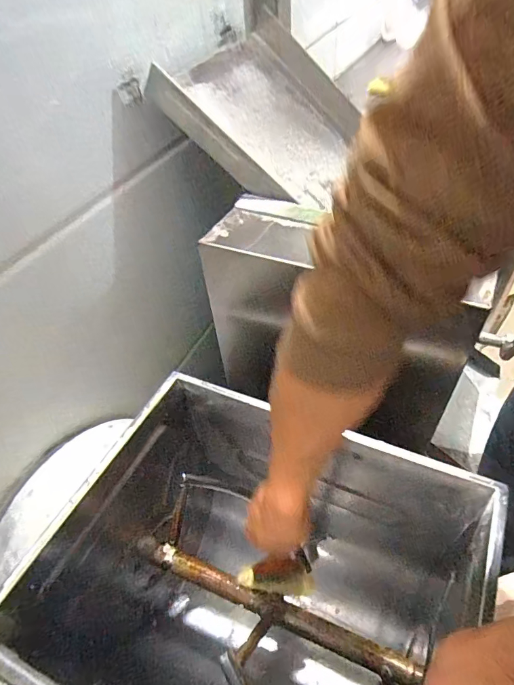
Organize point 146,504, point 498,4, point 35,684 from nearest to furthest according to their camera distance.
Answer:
1. point 498,4
2. point 35,684
3. point 146,504

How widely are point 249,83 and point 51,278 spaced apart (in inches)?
14.96

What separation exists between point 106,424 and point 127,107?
0.374 meters

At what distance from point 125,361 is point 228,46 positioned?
0.453 meters

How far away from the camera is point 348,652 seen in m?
0.429

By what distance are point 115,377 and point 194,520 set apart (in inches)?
10.08

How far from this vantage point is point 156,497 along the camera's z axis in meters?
0.559

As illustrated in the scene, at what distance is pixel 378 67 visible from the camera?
4.146ft

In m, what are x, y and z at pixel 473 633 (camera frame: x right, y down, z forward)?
(0.161, 0.218, 0.250)

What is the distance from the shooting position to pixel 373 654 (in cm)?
42.1

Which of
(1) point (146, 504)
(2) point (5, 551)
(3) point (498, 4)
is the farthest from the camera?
(1) point (146, 504)

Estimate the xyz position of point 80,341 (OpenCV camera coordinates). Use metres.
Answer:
(-0.219, 0.011, 0.546)

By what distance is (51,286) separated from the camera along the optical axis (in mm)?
490

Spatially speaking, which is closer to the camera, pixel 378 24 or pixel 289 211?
pixel 289 211

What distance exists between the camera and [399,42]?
1.260m

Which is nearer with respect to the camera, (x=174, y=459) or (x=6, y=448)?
(x=6, y=448)

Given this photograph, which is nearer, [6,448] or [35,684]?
[35,684]

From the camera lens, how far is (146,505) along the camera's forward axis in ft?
1.819

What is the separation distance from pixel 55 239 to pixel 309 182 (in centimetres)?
33.3

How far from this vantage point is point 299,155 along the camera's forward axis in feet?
2.059

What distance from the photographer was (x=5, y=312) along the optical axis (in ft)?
1.496

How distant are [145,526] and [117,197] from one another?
42.6cm

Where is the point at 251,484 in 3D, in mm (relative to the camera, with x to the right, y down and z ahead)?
(-6, 221, 581)
